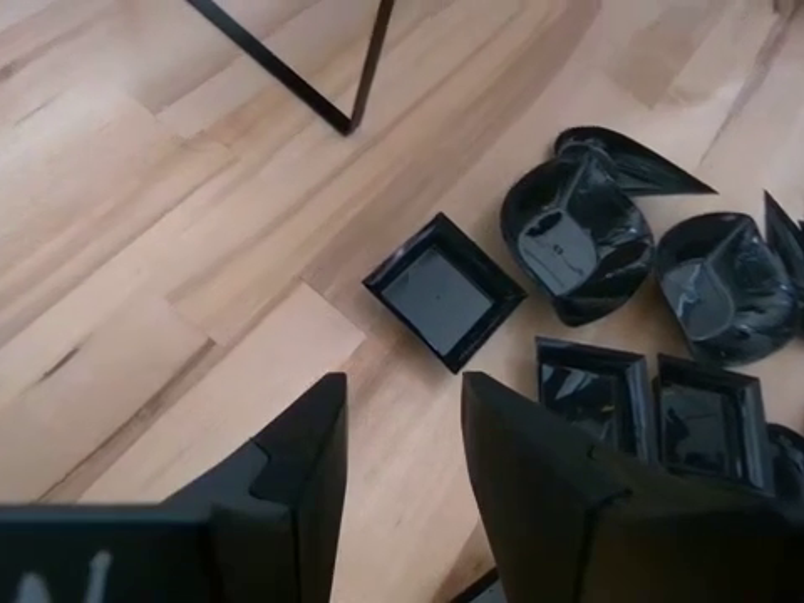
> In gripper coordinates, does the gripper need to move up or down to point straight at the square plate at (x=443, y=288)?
down
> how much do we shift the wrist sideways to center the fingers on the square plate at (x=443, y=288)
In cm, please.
right: 3.2
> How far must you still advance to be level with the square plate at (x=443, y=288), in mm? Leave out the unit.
165
